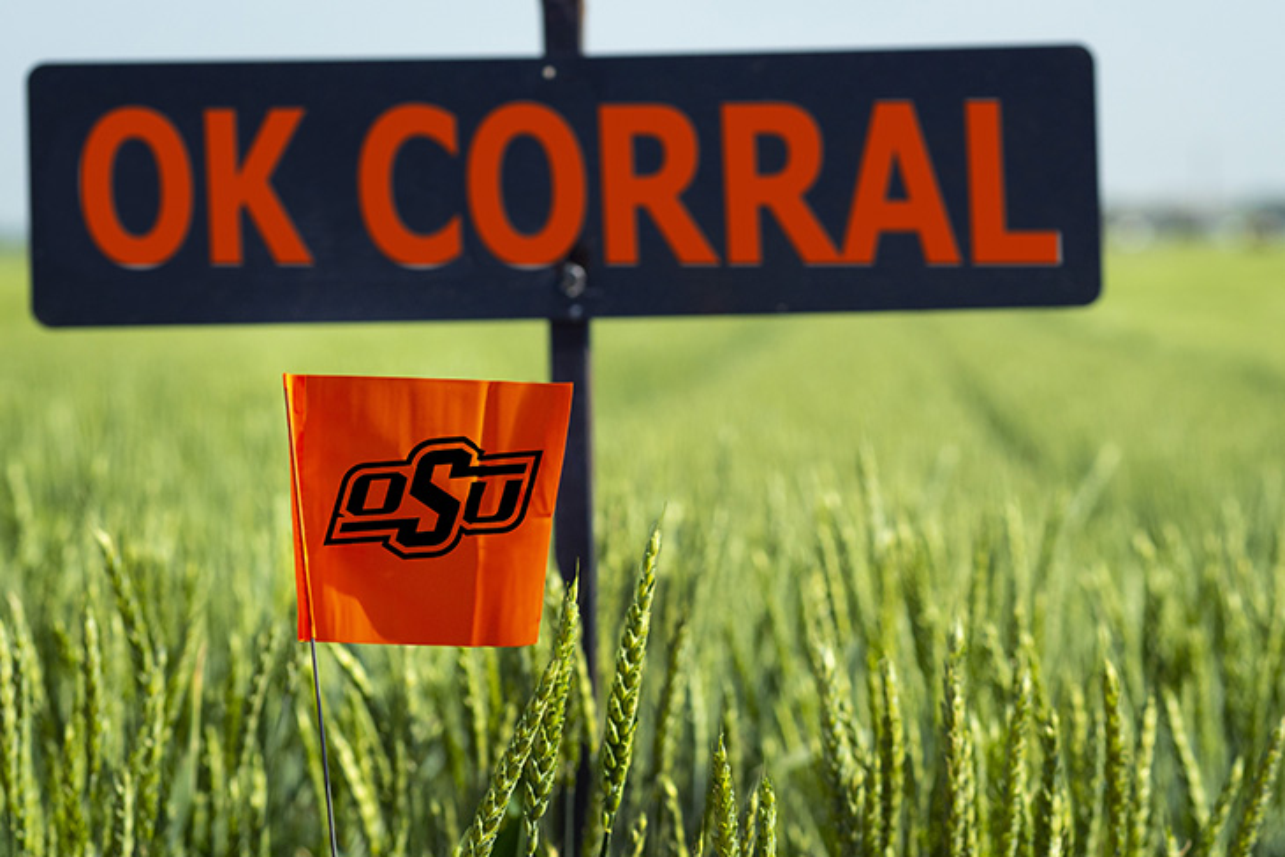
With the gripper opened to 14 centimeters, will the orange flag @ column 423, row 505 fit between the fingers? Return a boolean.
Answer: True
Find the distance between the orange flag @ column 423, row 505 and the camera. Give it in centimetres. Reply in plain English.
Answer: 64.1 centimeters, roughly.
